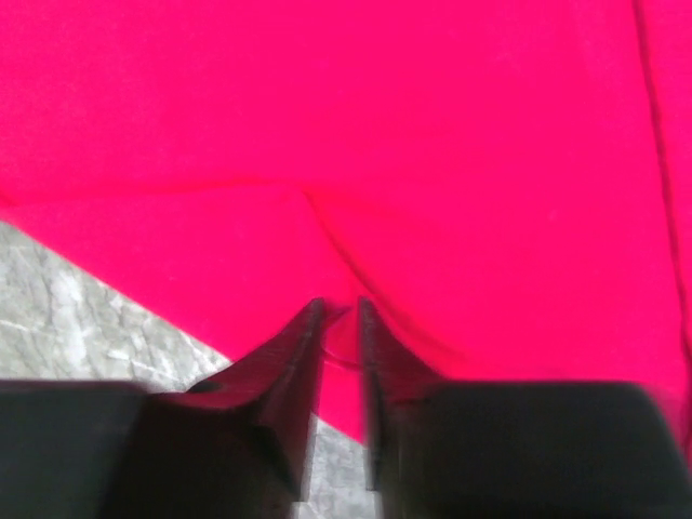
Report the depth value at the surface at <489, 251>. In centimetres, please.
19.0 centimetres.
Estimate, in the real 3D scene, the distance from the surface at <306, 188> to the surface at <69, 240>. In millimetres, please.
It's about 108 millimetres.
